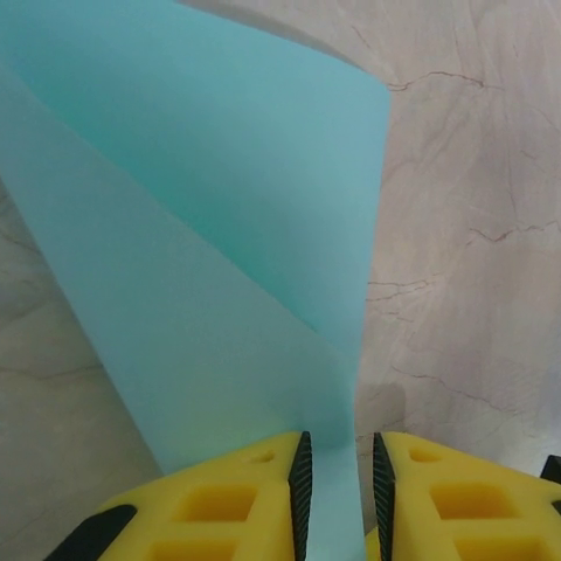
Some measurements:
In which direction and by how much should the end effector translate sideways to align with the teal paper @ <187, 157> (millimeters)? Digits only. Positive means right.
-27
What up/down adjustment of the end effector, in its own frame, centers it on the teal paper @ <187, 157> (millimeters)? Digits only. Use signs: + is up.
57
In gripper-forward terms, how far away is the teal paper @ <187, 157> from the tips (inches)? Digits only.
0.5
